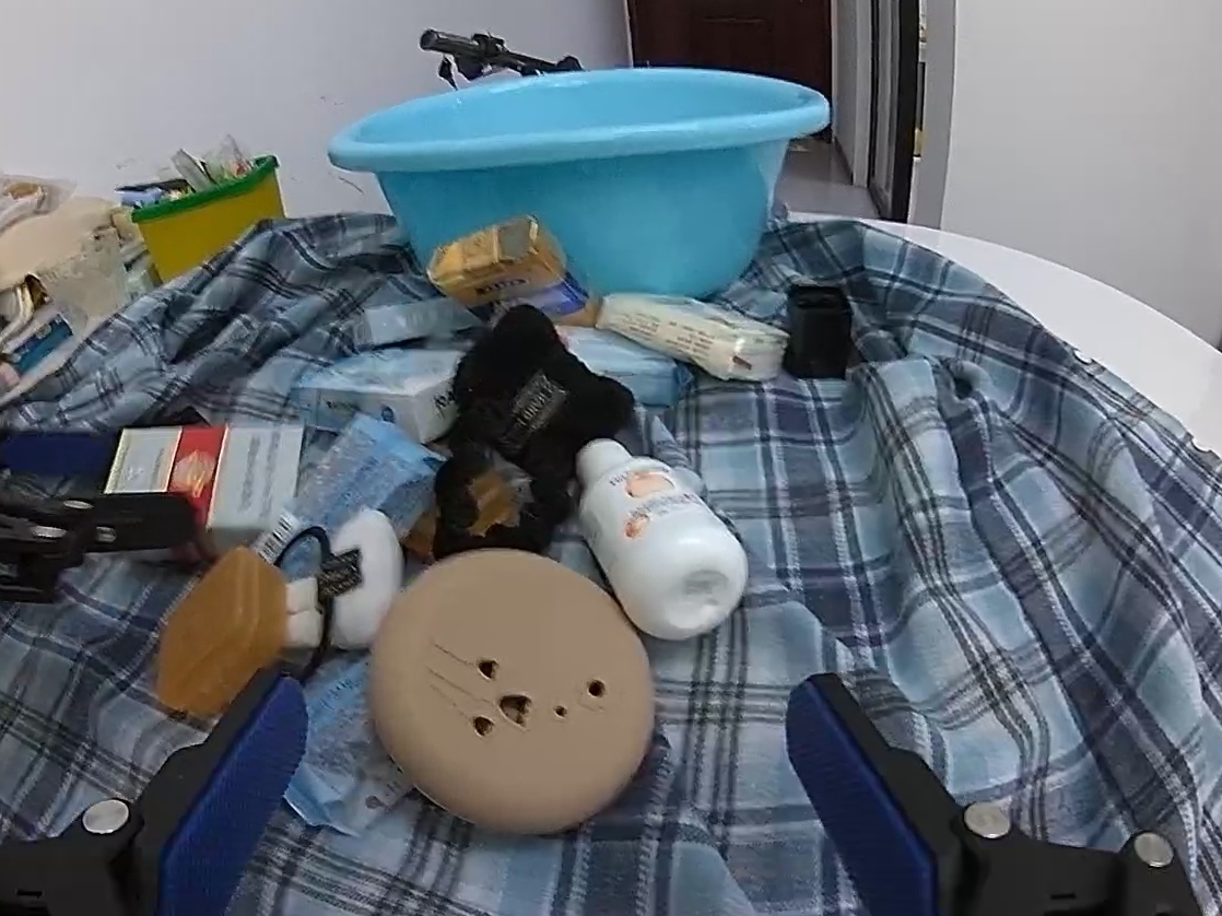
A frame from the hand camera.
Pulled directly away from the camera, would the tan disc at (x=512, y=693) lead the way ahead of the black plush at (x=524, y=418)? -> no
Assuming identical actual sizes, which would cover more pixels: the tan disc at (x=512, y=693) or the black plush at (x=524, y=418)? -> the tan disc
